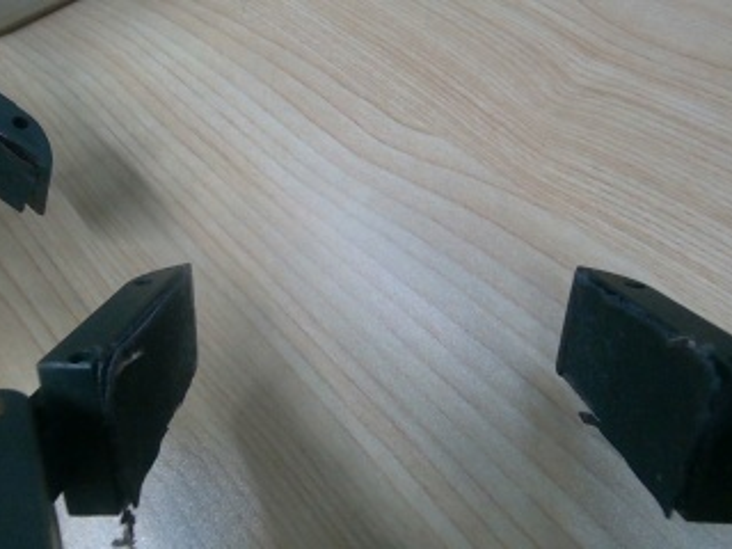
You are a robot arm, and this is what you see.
depth of the spot at pixel (584, 360): 3.5 in
the spot at pixel (646, 51) depth (from camera): 6.7 in
3D dist the spot at pixel (646, 51) to the spot at pixel (584, 360): 5.1 in
the spot at pixel (513, 44)–the spot at pixel (136, 412) distance: 6.6 in
the spot at pixel (694, 261) depth (from camera): 5.0 in
the spot at pixel (513, 44) observed depth: 6.9 in
the spot at pixel (136, 412) camera depth: 2.6 in
further back: the spot at pixel (508, 360) or the spot at pixel (40, 92): the spot at pixel (40, 92)
